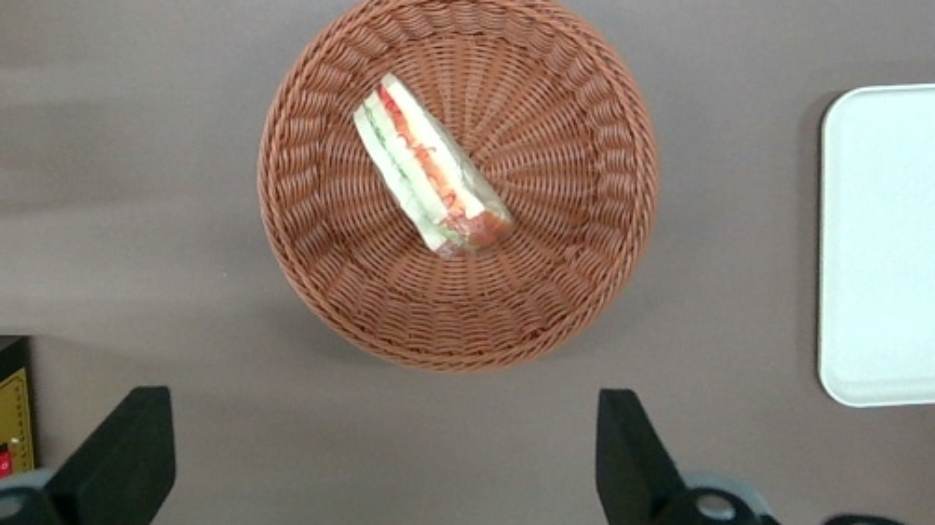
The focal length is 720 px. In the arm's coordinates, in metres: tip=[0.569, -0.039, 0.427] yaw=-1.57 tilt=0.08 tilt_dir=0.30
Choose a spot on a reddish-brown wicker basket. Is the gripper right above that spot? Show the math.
Reddish-brown wicker basket: pixel (528, 88)
Going straight down, the gripper lands at: (434, 205)
Gap right in the image ≈ 0.070 m
Gap up in the image ≈ 0.076 m
Image right, in the arm's axes = (cos(yaw), sin(yaw)) = (cos(-1.57), sin(-1.57)) = (0.001, -1.000)
Image up, in the arm's axes = (-sin(yaw), cos(yaw)) = (1.000, 0.001)
Move = gap right × image right + gap up × image up = 0.070 × (0.001, -1.000) + 0.076 × (1.000, 0.001) = (0.076, -0.070) m
New position = tip + move = (0.569, -0.039) + (0.076, -0.070) = (0.645, -0.109) m
Length of the move = √(0.076² + (-0.070)²) = 0.103 m
Lined up (within 0.02 m)? 0.103 ≥ 0.02, so no
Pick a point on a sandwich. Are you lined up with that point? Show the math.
Sandwich: pixel (446, 196)
Going straight down, the gripper lands at: (434, 205)
Gap right in the image ≈ 0.008 m
Gap up in the image ≈ 0.005 m
Image right, in the arm's axes = (cos(yaw), sin(yaw)) = (cos(-1.57), sin(-1.57)) = (0.001, -1.000)
Image up, in the arm's axes = (-sin(yaw), cos(yaw)) = (1.000, 0.001)
Move = gap right × image right + gap up × image up = 0.008 × (0.001, -1.000) + 0.005 × (1.000, 0.001) = (0.005, -0.008) m
New position = tip + move = (0.569, -0.039) + (0.005, -0.008) = (0.574, -0.047) m
Length of the move = √(0.005² + (-0.008)²) = 0.009 m
Lined up (within 0.02 m)? 0.009 < 0.02, so yes
